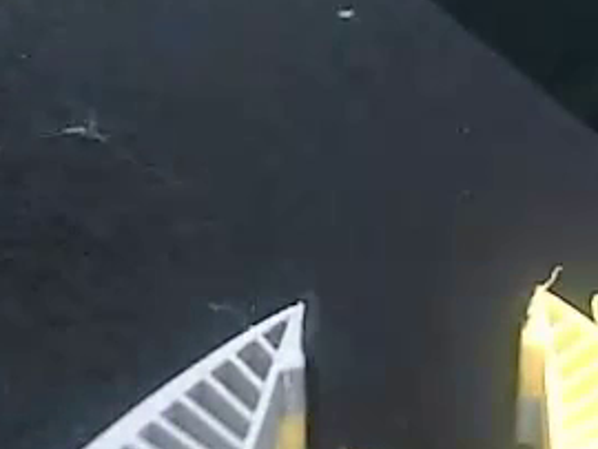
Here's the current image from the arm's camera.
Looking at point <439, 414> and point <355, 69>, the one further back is point <355, 69>.
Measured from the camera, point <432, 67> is 447 mm away.
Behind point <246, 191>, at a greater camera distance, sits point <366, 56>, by 89 mm.
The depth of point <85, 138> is 324 mm.
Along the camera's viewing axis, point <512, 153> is 433 mm out.
